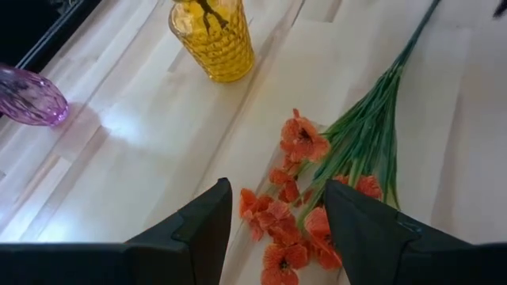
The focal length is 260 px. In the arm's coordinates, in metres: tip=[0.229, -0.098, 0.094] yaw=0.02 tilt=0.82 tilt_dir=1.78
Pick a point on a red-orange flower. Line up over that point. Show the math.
Red-orange flower: at (286, 258)
Where the gripper would land: (295, 225)
Offset right in the picture ≈ -0.008 m
Offset up in the picture ≈ -0.023 m
Picture right, in the arm's axes = (cos(yaw), sin(yaw)) = (cos(0.02), sin(0.02)) = (1.000, 0.020)
Picture up, in the arm's axes = (-sin(yaw), cos(yaw)) = (-0.020, 1.000)
Move = offset right * picture right + offset up * picture up = -0.008 * (1.000, 0.020) + (-0.023) * (-0.020, 1.000) = (-0.008, -0.023) m
New position = tip + move = (0.229, -0.098) + (-0.008, -0.023) = (0.221, -0.121) m
Length of the move = sqrt((-0.008)^2 + (-0.023)^2) = 0.024 m
Already lined up (within 0.02 m)? 0.024 >= 0.02, so no
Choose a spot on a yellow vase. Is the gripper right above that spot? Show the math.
Yellow vase: at (208, 26)
Where the gripper would land: (295, 225)
Offset right in the picture ≈ -0.062 m
Offset up in the picture ≈ 0.162 m
Picture right, in the arm's axes = (cos(yaw), sin(yaw)) = (cos(0.02), sin(0.02)) = (1.000, 0.020)
Picture up, in the arm's axes = (-sin(yaw), cos(yaw)) = (-0.020, 1.000)
Move = offset right * picture right + offset up * picture up = -0.062 * (1.000, 0.020) + 0.162 * (-0.020, 1.000) = (-0.065, 0.161) m
New position = tip + move = (0.229, -0.098) + (-0.065, 0.161) = (0.164, 0.063) m
Length of the move = sqrt((-0.065)^2 + 0.161^2) = 0.174 m
Lined up (within 0.02 m)? 0.174 >= 0.02, so no
